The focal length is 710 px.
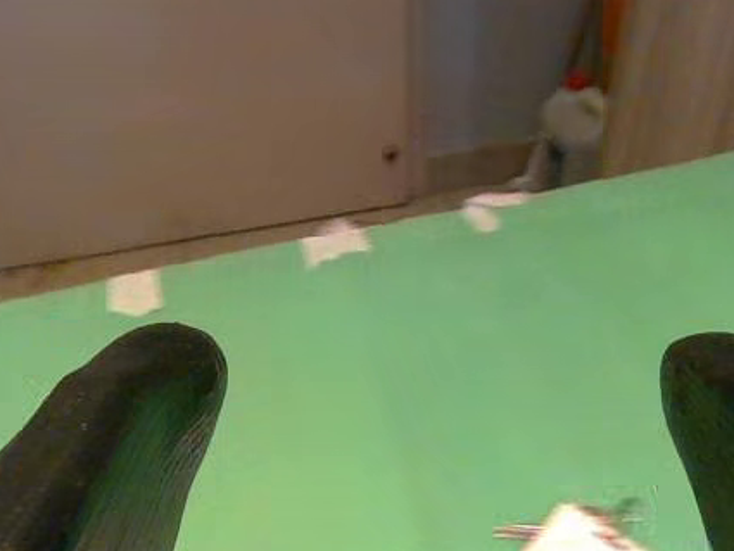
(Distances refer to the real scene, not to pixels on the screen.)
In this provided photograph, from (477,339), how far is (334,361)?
0.085 metres

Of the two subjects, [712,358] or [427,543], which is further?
[427,543]

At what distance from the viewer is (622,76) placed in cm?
97.3

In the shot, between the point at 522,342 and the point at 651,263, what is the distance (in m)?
0.121

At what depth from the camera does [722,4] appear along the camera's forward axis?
77.4 cm

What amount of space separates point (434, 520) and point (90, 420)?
0.892 ft

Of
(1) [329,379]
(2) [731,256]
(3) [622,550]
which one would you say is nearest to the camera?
(3) [622,550]

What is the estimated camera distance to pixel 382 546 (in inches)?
12.18

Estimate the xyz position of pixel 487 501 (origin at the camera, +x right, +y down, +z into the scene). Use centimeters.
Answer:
(5.7, 10.6, 32.4)

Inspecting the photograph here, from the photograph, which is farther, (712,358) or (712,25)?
(712,25)

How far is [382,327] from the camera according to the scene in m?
0.424

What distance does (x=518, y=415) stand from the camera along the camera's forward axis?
0.364m

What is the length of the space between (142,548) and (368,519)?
261mm

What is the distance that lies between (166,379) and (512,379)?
32.2 cm

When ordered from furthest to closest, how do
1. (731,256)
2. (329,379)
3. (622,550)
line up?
1. (731,256)
2. (329,379)
3. (622,550)

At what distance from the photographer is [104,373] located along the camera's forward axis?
0.267 ft

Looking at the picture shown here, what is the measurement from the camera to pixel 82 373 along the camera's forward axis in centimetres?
8.3

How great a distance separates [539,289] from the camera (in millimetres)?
444

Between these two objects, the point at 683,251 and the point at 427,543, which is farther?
the point at 683,251

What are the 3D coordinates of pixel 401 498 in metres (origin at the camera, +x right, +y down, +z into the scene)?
(0.017, 0.105, 0.329)

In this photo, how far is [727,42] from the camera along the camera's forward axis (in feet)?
2.553

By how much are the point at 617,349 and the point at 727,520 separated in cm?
33.4

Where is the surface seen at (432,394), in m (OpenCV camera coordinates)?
(0.036, 0.065, 0.380)
